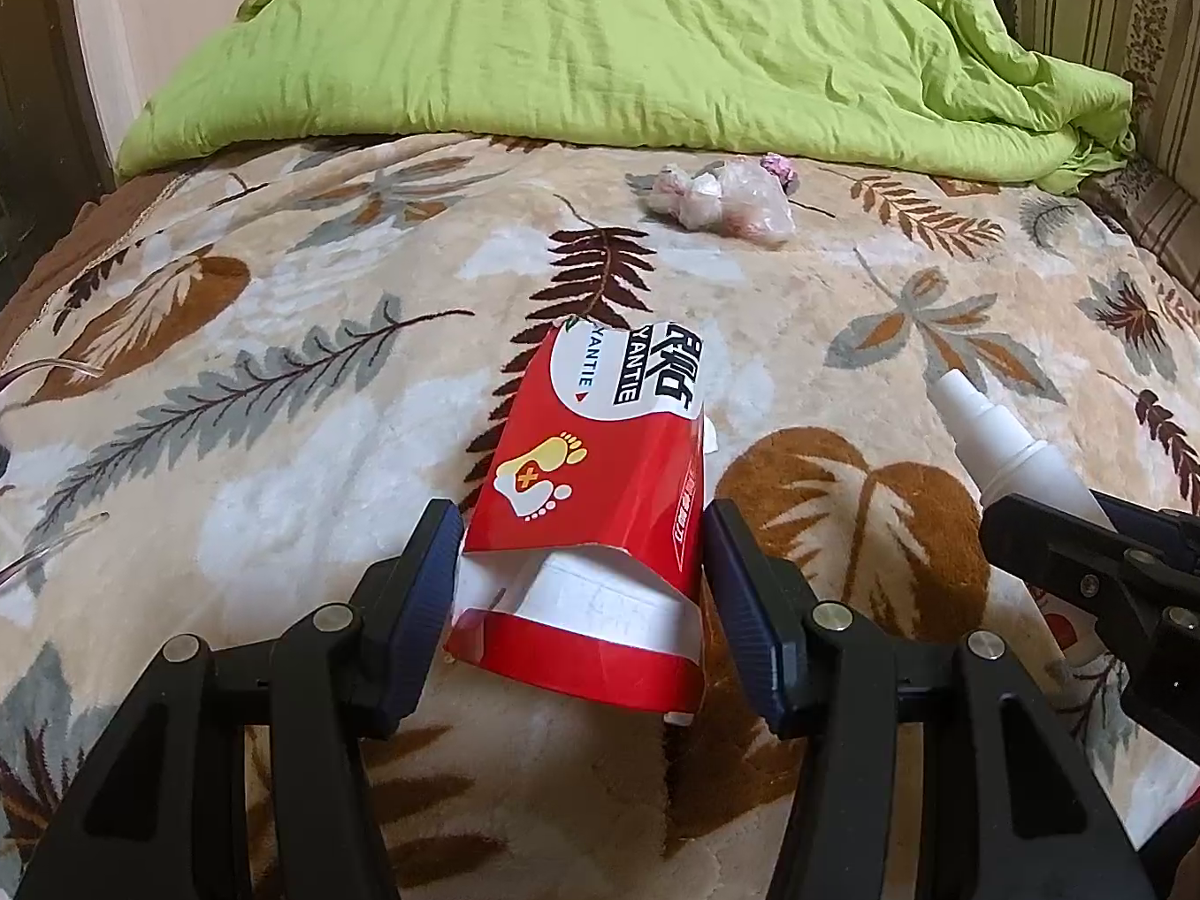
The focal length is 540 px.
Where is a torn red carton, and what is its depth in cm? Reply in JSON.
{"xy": [587, 490], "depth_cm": 10.5}
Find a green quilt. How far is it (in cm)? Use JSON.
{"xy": [630, 21], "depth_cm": 43.7}
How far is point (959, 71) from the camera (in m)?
0.490
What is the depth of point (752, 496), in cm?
18.2
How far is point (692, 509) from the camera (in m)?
0.109
